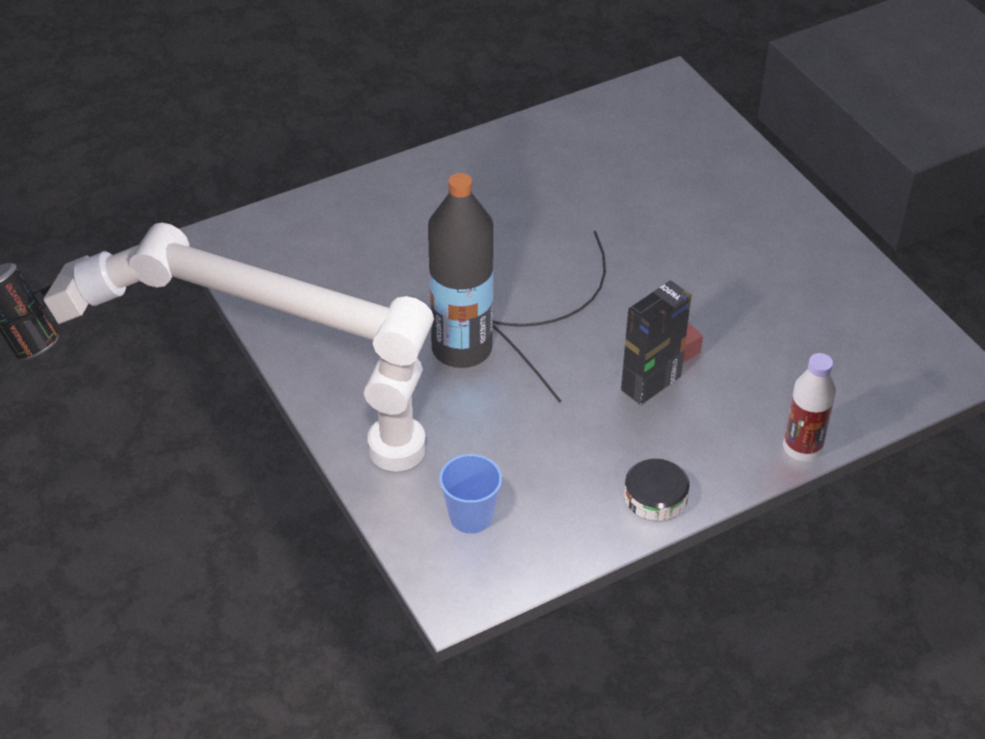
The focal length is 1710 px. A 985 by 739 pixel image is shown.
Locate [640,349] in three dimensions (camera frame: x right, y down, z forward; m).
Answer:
(0.199, -0.027, 2.309)

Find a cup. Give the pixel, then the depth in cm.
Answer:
(470, 491), 225.0 cm

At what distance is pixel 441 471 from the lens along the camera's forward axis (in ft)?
7.200

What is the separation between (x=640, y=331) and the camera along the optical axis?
7.503 ft

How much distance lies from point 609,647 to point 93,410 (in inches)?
43.24

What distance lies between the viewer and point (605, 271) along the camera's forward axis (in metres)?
2.559

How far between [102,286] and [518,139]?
2.597 ft

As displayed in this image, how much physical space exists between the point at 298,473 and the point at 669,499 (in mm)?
1108

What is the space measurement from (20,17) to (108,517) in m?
1.586

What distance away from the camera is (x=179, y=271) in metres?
2.259

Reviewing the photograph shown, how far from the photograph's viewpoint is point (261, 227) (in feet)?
8.617

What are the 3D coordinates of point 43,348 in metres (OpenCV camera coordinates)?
(-0.615, -0.028, 2.344)

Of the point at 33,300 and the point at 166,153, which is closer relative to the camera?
the point at 33,300

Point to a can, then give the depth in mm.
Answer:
(656, 489), 2234 mm

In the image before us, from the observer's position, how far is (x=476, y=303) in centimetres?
234.1

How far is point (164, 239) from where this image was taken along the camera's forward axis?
2276mm

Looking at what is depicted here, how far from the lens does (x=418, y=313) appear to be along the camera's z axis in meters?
2.132

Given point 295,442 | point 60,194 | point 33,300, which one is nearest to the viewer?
point 33,300

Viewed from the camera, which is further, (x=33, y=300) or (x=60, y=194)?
(x=60, y=194)
